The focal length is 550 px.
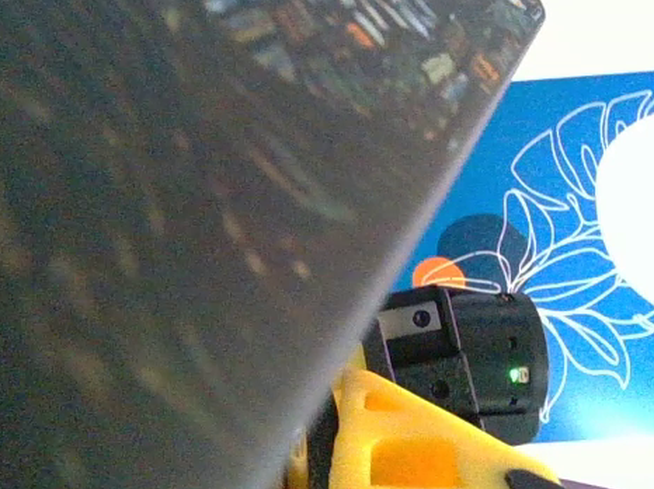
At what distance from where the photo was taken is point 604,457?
66.2 cm

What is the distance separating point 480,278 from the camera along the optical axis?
0.657 m

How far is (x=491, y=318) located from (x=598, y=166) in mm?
477

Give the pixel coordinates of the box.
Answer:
[121,154]

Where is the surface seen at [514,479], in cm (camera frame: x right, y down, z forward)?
(2.1, 2.6, 6.5)

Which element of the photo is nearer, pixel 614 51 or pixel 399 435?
pixel 399 435

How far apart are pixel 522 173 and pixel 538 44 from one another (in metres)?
0.153

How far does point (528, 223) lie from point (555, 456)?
0.268 m

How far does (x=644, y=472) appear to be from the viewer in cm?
66.3

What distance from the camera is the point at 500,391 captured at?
255mm

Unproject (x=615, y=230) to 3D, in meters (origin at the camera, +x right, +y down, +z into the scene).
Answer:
(0.332, -0.017, 0.657)

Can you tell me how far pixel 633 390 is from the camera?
660mm

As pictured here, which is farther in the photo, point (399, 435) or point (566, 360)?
point (566, 360)

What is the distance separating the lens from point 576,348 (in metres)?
0.658

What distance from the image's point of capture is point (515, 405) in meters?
0.258

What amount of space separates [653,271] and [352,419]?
0.687 metres

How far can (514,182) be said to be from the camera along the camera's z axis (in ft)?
2.146

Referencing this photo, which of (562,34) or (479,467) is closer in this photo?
(479,467)
